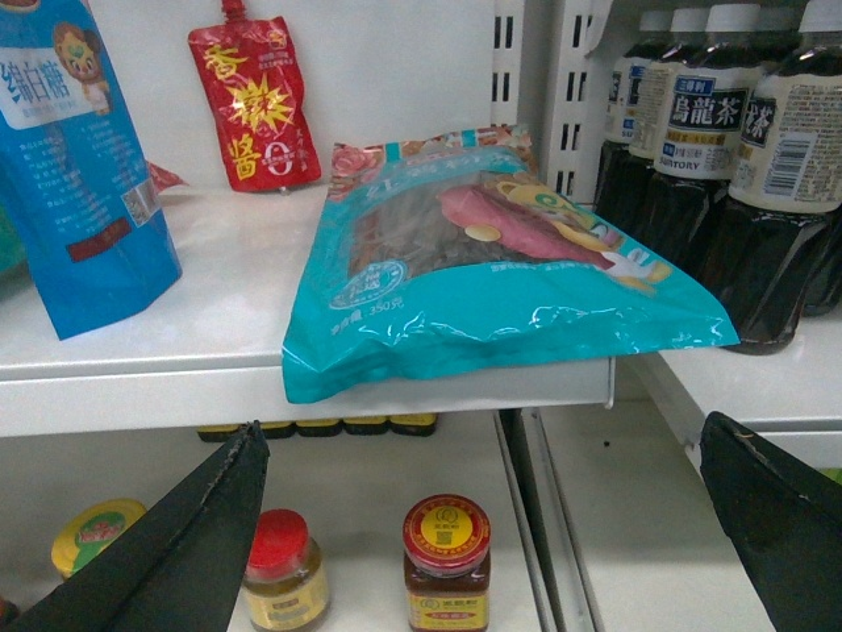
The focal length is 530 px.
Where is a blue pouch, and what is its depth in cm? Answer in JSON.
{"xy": [79, 171], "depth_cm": 27.6}
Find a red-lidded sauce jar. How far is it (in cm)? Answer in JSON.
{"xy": [447, 560], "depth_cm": 39.9}
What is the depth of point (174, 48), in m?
0.487
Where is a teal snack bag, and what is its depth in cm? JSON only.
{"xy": [487, 263], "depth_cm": 26.2}
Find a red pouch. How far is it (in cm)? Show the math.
Position in the image: (257, 105)
Opposite edges: (210, 108), (303, 81)
Span in the image = sqrt((303 - 210)**2 + (108 - 81)**2) = 97 px
True span ~ 9.3 cm
Distance from the camera = focal length * true span / span in the image = 530 * 9.3 / 97 = 50.8 cm
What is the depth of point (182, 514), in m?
0.074
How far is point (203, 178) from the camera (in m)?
0.545
